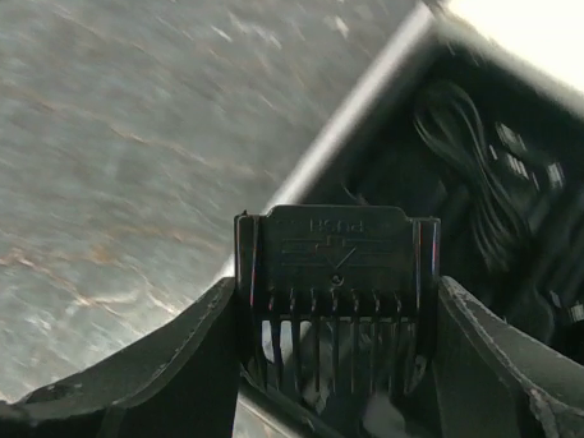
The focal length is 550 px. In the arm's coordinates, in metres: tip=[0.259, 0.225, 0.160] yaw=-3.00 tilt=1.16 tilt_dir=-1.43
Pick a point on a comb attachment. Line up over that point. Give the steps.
Comb attachment: pixel (336, 262)
Where the gripper would land: (339, 288)
Error right in the picture ≈ -0.001 m
Error up in the picture ≈ 0.002 m
Picture right, in the arm's axes = (cos(yaw), sin(yaw)) = (cos(-3.00), sin(-3.00)) = (-0.990, -0.141)
Picture up, in the arm's axes = (-sin(yaw), cos(yaw)) = (0.141, -0.990)
Move = error right × picture right + error up × picture up = -0.001 × (-0.990, -0.141) + 0.002 × (0.141, -0.990) = (0.001, -0.002) m
Target = tip + move = (0.259, 0.225) + (0.001, -0.002) = (0.260, 0.223) m
Distance to move = √(0.001² + (-0.002)²) = 0.002 m
Already lined up (within 0.02 m)? 0.002 < 0.02, so yes
